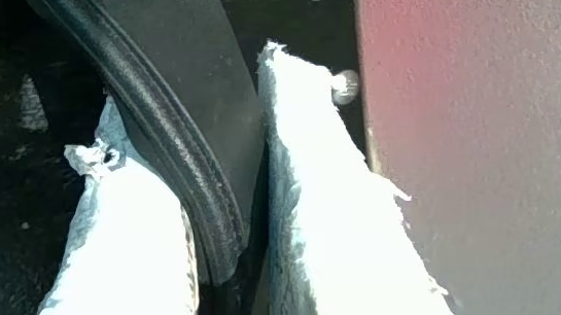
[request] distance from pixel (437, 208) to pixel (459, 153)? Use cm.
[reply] I'd say 4.9 centimeters.
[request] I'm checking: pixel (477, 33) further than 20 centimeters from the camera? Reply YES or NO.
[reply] YES.
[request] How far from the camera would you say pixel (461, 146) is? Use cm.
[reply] It's 39.2 centimeters away.
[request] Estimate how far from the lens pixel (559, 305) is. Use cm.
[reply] Approximately 39.8 centimeters.
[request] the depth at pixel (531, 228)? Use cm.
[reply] Around 38.5 centimeters.
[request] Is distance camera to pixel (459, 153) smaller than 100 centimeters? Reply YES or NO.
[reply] YES.
